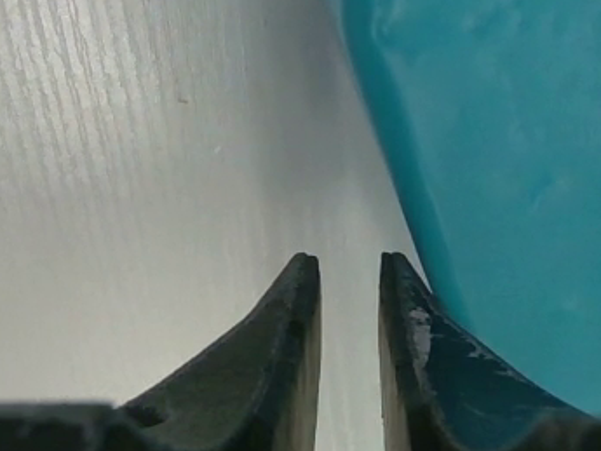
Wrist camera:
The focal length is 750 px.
Comparing the spot at (283, 141) with the spot at (382, 140), the object at greater depth is the spot at (283, 141).
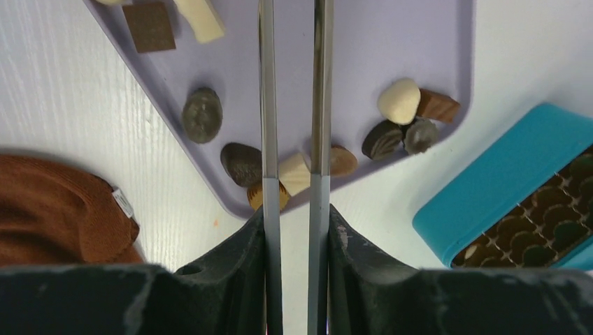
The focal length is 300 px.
Comparing the spot at (290, 241) with the spot at (144, 142), the object at greater depth is the spot at (290, 241).
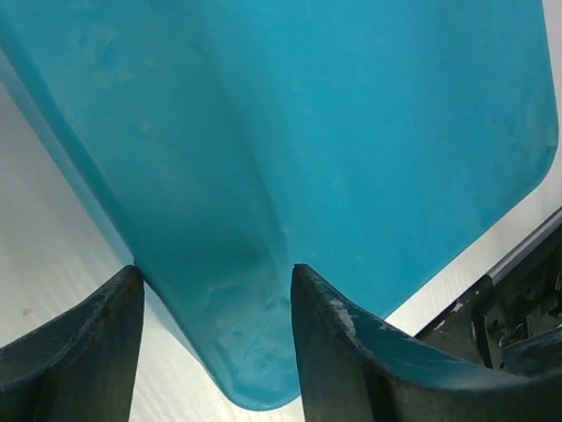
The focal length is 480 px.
Comparing the spot at (333, 91) with the spot at (438, 376), the object at greater depth is the spot at (333, 91).
